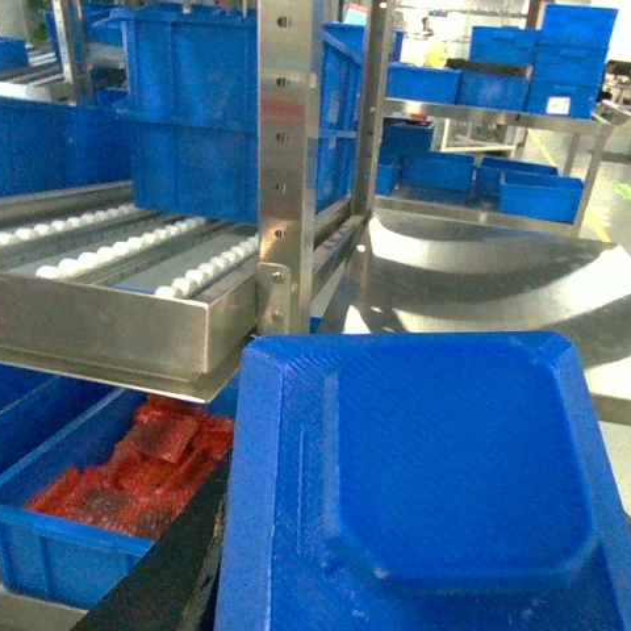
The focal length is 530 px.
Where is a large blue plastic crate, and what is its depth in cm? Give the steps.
Position in the image: (422, 485)
Opposite edges: (230, 481), (613, 481)
Size in the image = 613 - 230 = 383 px
Actual size ≈ 4.6 cm
Depth = focal length · actual size / size in the image = 530 · 4.6 / 383 = 6.4 cm
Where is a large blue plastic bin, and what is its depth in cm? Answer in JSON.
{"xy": [66, 561], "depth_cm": 74.1}
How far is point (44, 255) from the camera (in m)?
0.759
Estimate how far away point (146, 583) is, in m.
0.061
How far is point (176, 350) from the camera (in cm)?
48.4
